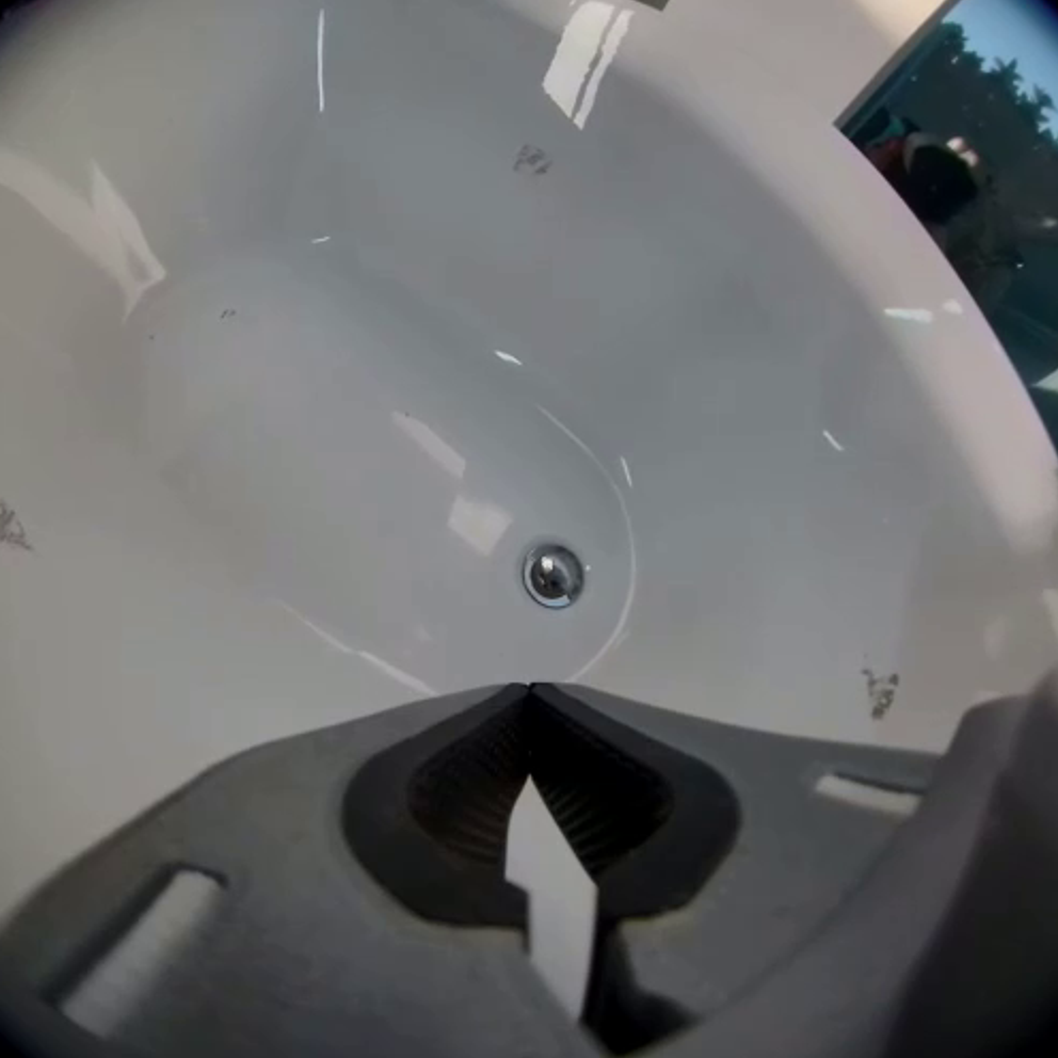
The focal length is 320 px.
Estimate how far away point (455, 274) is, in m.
0.331
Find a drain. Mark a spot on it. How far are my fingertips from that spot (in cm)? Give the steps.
Where the fingertips would meet: at (556, 683), depth ≈ 11.0 cm
Drain: at (553, 572), depth ≈ 34.6 cm
Ahead = object depth - fingertip depth = 34.6 - 11.0 = 23.6 cm
Right of the fingertips ≈ 1.3 cm
Down from the fingertips ≈ -1.3 cm
Distance = sqrt(ahead^2 + right^2 + down^2) = sqrt(23.6^2 + 1.3^2 + (-1.3)^2) = 23.7 cm
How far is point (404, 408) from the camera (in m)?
0.335
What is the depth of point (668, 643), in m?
0.324
